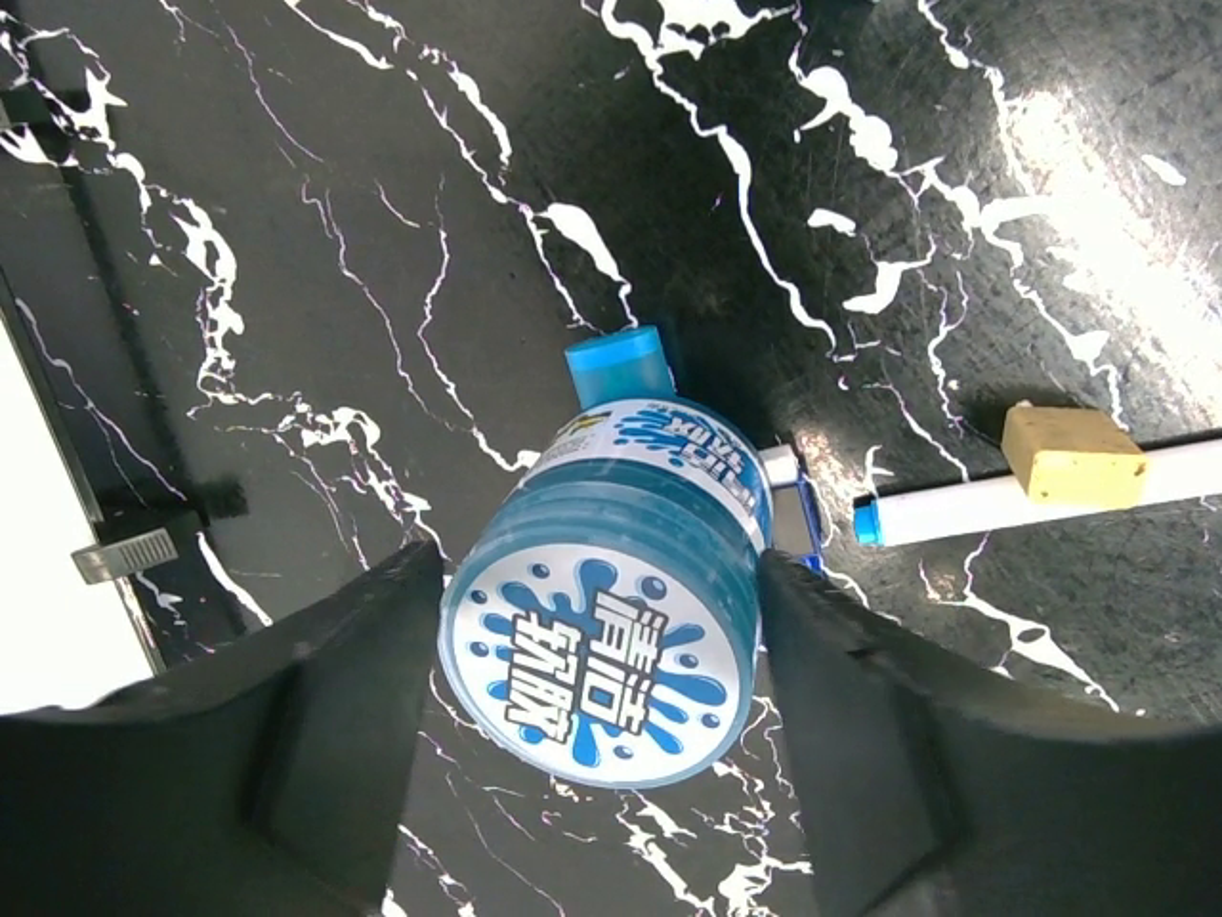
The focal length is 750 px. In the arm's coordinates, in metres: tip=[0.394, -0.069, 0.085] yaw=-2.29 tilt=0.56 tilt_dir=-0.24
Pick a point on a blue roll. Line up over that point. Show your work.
Blue roll: at (610, 660)
Where the gripper would land: (604, 562)
Gap right in the picture ≈ 0.006 m
Gap up in the picture ≈ -0.012 m
Picture right, in the arm's axes = (cos(yaw), sin(yaw)) = (cos(-2.29), sin(-2.29)) = (-0.659, -0.752)
Picture up, in the arm's axes = (-sin(yaw), cos(yaw)) = (0.752, -0.659)
Move = gap right * picture right + gap up * picture up = 0.006 * (-0.659, -0.752) + (-0.012) * (0.752, -0.659) = (-0.013, 0.003) m
Target = tip + move = (0.394, -0.069) + (-0.013, 0.003) = (0.381, -0.066) m
Distance to move = sqrt((-0.013)^2 + 0.003^2) = 0.013 m
Lined up to begin with (within 0.02 m)? 0.013 < 0.02, so yes
